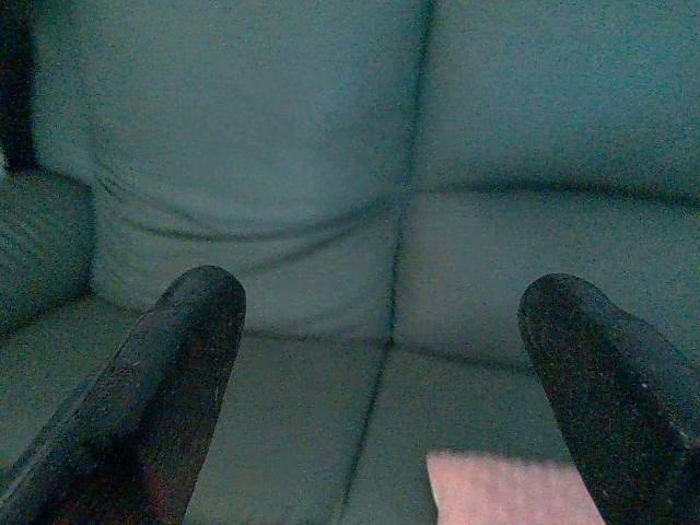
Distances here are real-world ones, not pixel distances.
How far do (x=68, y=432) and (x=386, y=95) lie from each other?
1.725ft

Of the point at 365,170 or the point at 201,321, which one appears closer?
the point at 201,321

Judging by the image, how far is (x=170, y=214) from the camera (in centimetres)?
60.7

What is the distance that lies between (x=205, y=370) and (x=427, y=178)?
53.1 centimetres

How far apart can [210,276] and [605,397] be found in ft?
0.250

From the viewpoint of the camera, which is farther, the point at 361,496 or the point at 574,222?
the point at 574,222

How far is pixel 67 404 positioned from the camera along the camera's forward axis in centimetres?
6.1

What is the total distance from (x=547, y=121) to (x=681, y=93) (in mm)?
132

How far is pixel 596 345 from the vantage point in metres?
0.075

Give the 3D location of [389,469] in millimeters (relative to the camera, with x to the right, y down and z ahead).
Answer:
(35, 201, 430)

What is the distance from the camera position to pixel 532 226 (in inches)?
21.12

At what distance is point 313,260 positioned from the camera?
568 mm

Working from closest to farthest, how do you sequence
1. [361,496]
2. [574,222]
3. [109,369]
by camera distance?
1. [109,369]
2. [361,496]
3. [574,222]

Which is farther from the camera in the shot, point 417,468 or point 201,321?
point 417,468

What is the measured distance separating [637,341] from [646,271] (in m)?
0.529

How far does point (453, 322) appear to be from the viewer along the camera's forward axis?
1.889ft

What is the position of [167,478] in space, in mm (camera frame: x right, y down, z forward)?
(-28, 32, 66)

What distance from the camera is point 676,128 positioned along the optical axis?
1.584 feet

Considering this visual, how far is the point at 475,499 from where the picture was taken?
38.8 cm

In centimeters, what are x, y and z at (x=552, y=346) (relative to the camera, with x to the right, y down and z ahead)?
(4.0, 1.7, 8.9)

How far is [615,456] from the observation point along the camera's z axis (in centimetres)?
6.9

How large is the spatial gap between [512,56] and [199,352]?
1.731ft

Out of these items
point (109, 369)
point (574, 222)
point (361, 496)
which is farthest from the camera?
point (574, 222)
